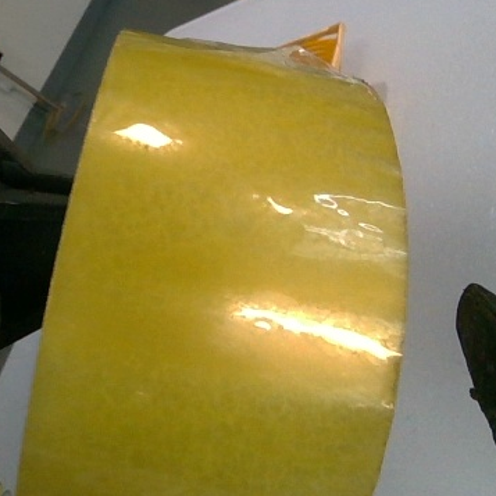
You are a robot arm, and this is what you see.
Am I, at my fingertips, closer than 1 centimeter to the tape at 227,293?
No.
